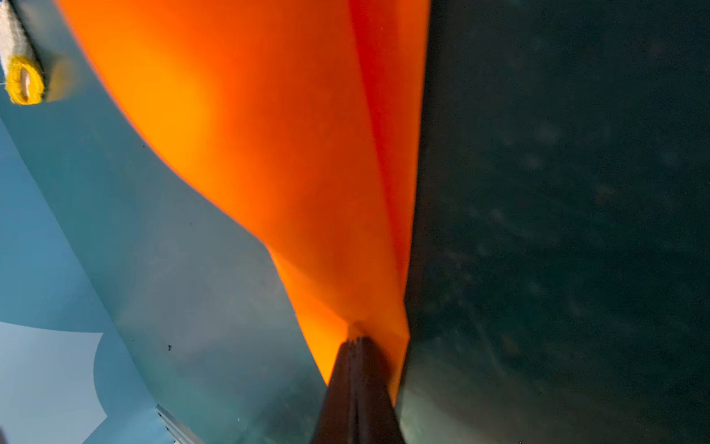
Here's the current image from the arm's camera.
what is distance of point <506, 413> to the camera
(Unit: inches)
It's about 3.1 in away.
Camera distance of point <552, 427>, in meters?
Roughly 0.072 m from the viewpoint.
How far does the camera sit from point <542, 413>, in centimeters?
Close to 7.2 cm.
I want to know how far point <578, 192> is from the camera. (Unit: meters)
Estimated at 0.049 m.
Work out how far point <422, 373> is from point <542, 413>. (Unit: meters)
About 0.029 m apart.
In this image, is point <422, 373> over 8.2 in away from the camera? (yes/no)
no
